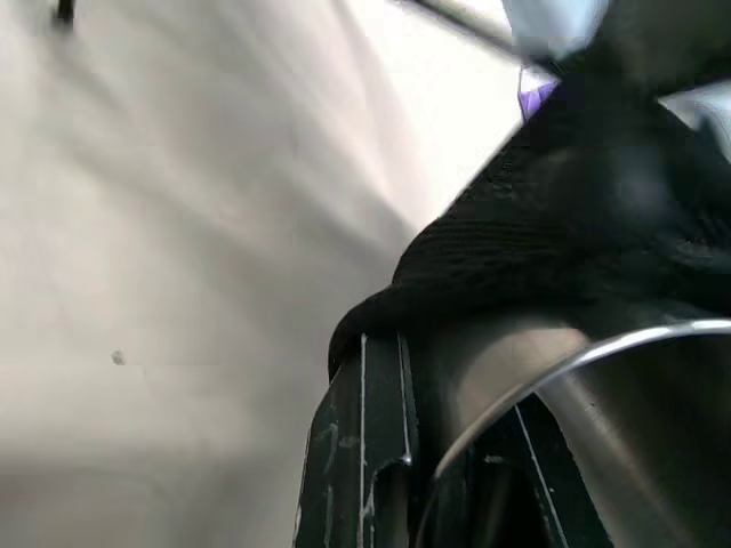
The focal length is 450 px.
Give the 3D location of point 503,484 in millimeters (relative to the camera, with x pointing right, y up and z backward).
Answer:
(19, -28, -59)

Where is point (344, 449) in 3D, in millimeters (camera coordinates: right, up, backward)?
(-2, -23, -59)

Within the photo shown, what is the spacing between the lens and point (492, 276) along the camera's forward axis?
0.064 m

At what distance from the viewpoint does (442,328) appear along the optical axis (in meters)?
0.066

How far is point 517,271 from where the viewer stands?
0.062 meters

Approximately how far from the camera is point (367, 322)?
72 mm

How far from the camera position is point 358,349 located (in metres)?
0.068

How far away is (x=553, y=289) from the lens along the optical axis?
0.061 metres

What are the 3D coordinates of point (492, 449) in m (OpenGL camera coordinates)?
(0.018, -0.024, -0.060)

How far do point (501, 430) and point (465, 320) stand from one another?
0.016 meters

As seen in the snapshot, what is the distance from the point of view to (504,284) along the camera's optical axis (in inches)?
2.47

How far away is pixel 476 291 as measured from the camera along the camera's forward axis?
6.4cm

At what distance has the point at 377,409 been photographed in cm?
6.2
